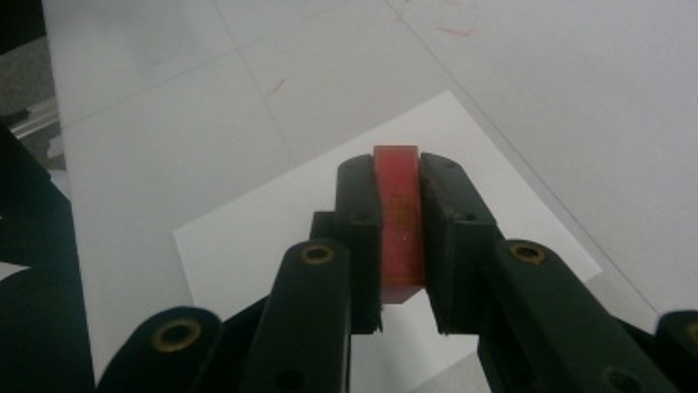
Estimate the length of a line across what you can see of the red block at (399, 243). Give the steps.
Actual size ≈ 4.0 cm
Edge pixels: (395, 147), (403, 302)
Size in the image = √((403 − 395)² + (302 − 147)²) = 155 px
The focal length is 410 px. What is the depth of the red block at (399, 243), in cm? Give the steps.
Depth = focal length × actual size / size in the image = 410 × 4.0 / 155 = 10.6 cm
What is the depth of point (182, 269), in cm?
17.8
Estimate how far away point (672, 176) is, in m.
0.17
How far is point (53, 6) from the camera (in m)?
0.28
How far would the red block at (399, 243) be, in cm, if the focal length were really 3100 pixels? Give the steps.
Depth = focal length × actual size / size in the image = 3100 × 4.0 / 155 = 80.0 cm
